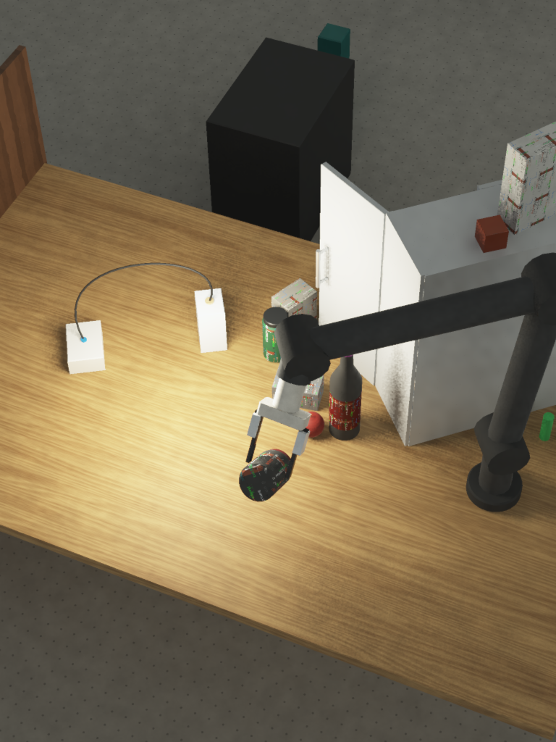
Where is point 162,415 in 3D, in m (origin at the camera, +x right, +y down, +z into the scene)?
(-0.285, 0.110, 3.457)

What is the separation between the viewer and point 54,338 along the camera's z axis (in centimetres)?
362.6

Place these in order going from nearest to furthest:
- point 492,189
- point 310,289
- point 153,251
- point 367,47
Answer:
point 492,189 < point 310,289 < point 153,251 < point 367,47

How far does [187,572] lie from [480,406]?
2.650ft

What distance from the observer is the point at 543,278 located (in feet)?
9.02

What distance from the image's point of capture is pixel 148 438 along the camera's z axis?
3.41m

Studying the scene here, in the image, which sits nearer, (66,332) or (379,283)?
(379,283)

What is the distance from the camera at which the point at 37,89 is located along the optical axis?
17.904ft

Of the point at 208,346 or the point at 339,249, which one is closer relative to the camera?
the point at 339,249

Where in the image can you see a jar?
(264, 475)

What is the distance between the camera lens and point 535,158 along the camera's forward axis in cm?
285.7

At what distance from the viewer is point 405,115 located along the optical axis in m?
5.33

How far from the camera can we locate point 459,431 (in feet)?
11.19

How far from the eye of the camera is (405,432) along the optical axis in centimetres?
335.6

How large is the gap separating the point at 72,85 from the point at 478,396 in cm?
275.8

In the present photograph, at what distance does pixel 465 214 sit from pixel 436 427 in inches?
22.46

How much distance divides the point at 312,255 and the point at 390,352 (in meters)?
0.60

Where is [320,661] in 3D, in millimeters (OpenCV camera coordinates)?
(116, 799, 3845)
